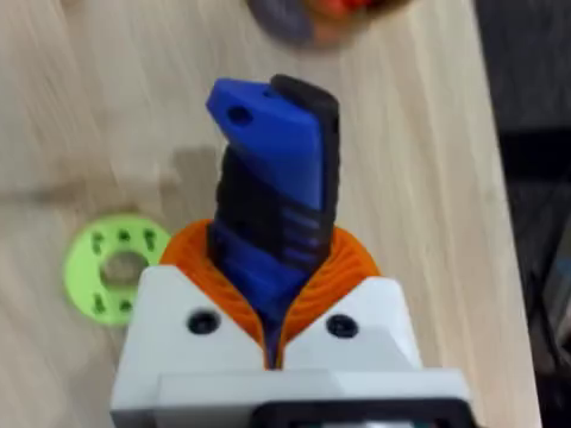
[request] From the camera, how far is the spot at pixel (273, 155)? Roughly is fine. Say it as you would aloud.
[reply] fifteen centimetres
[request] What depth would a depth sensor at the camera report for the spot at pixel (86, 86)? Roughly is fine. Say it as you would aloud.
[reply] thirty-four centimetres
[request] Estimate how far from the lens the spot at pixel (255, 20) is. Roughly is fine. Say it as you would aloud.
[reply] thirty-nine centimetres
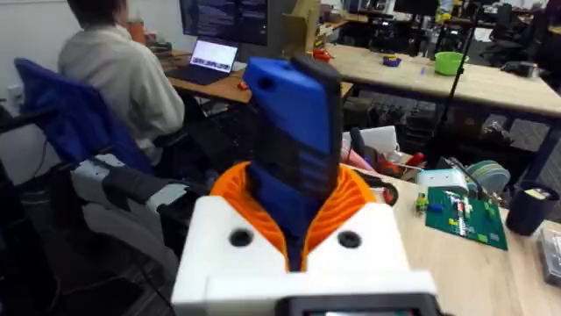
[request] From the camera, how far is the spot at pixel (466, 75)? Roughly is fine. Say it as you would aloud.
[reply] two hundred seventeen centimetres
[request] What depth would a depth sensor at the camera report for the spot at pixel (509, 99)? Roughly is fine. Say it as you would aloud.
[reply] one hundred eighty centimetres
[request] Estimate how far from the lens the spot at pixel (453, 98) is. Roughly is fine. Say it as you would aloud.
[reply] one hundred eighty-five centimetres
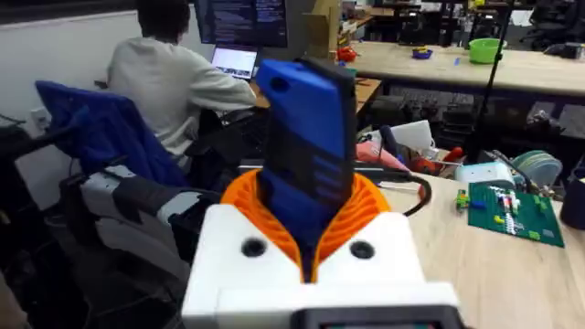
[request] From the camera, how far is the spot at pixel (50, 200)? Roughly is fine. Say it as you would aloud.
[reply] two hundred seven centimetres
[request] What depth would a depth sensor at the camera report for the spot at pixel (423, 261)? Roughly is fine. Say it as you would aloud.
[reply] fifty-eight centimetres
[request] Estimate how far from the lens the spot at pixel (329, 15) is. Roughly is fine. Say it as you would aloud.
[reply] two hundred eight centimetres
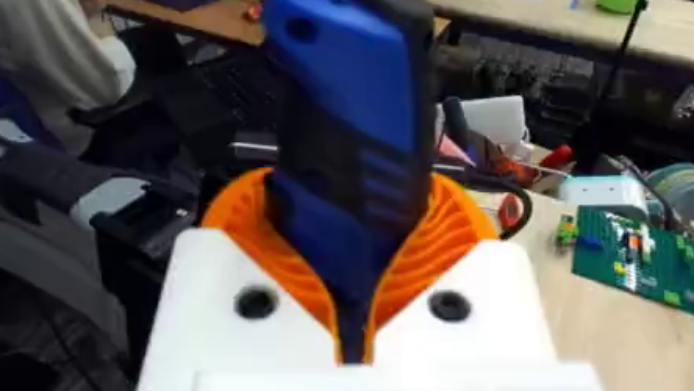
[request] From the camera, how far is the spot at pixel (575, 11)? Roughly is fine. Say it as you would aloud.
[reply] two hundred nine centimetres
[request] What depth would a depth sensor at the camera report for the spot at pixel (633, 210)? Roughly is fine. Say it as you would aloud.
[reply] eighty-six centimetres
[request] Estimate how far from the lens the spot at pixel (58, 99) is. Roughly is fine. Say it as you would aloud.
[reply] one hundred eleven centimetres
